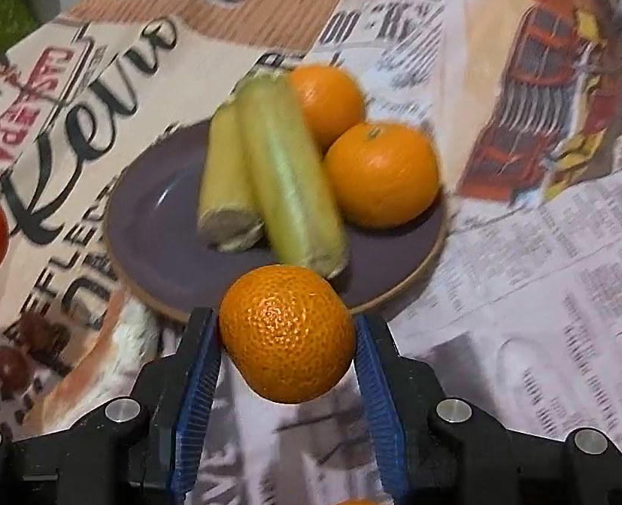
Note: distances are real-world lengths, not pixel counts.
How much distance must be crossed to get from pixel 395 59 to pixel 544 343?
0.848 feet

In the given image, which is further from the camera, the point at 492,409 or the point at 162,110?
the point at 162,110

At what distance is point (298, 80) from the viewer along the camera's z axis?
259mm

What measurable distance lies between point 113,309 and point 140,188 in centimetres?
8.0

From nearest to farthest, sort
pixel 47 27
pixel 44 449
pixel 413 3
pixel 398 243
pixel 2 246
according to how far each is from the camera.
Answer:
pixel 44 449
pixel 2 246
pixel 398 243
pixel 413 3
pixel 47 27

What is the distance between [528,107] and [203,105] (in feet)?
0.84

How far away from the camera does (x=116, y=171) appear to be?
0.31 meters

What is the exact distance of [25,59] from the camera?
390mm

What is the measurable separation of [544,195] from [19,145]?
0.41m

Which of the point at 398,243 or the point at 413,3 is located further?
the point at 413,3

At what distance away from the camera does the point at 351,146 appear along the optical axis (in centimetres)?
23.9

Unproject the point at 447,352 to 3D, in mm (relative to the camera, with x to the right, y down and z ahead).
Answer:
(63, 47, 206)

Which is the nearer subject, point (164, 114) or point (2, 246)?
point (2, 246)

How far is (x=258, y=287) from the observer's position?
112 millimetres

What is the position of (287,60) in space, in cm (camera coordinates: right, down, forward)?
(-2.0, -17.0, 38.7)

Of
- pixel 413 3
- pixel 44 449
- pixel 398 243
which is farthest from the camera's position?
pixel 413 3

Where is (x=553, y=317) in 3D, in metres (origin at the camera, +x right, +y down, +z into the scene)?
(0.118, 0.034, 0.204)

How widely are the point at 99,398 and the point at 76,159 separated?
21.6 cm

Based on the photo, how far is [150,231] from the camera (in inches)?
9.93

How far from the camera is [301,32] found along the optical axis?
1.345 ft

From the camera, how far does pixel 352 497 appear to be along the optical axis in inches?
6.65

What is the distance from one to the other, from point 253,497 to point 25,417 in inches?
4.96

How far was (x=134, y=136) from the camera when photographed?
1.113ft
